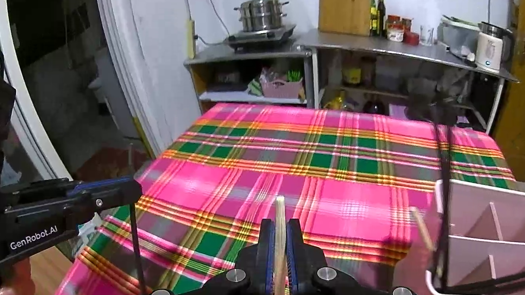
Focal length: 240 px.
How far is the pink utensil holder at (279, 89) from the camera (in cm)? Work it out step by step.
Real size ≈ 21.0 cm
Opposite edges: (262, 89), (301, 88)
Apparent size = sqrt((301 - 262)^2 + (89 - 88)^2) = 39 px
Depth = focal length * real size / apparent size = 240 * 21.0 / 39 = 129.2 cm
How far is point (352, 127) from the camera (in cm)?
50.2
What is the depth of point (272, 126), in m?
0.537
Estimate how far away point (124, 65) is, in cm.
101.4
